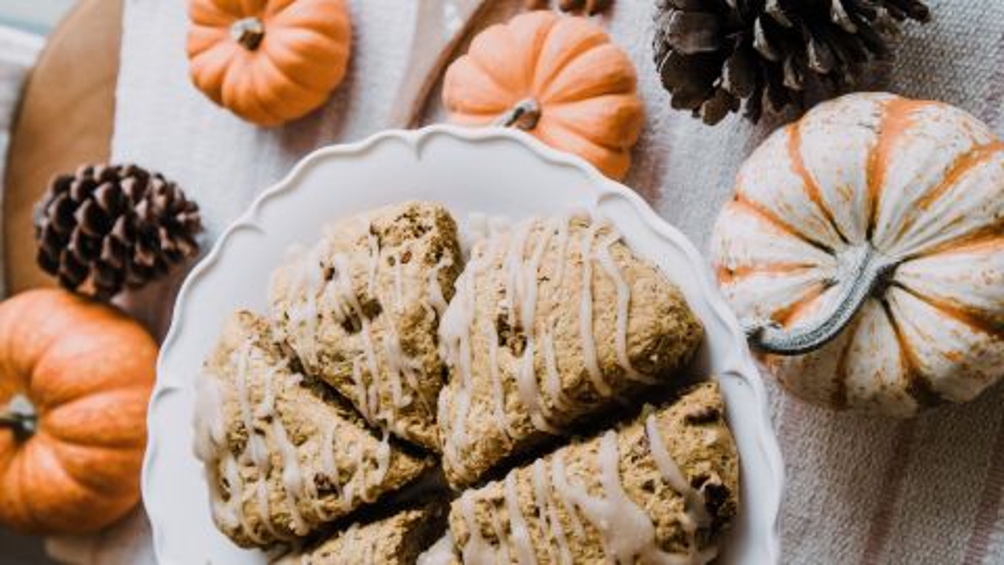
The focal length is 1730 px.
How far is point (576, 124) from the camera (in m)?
0.68
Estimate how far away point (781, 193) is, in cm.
61.9
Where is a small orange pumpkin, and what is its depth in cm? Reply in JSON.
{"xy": [551, 86], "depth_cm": 69.0}
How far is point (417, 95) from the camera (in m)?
0.74
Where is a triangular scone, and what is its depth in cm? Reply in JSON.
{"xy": [551, 337], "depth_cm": 59.6}
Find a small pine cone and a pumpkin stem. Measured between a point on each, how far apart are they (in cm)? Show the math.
Small pine cone: pixel (113, 229), depth ≈ 75.3 cm
Pumpkin stem: pixel (848, 304), depth ≈ 58.7 cm
Offset in the image plane ≈ 28.8 cm
Depth offset = 75.3 − 58.7 = 16.6 cm
Distance = √(offset in the image plane² + depth offset²) = √(28.8² + 16.6²) = 33.2 cm
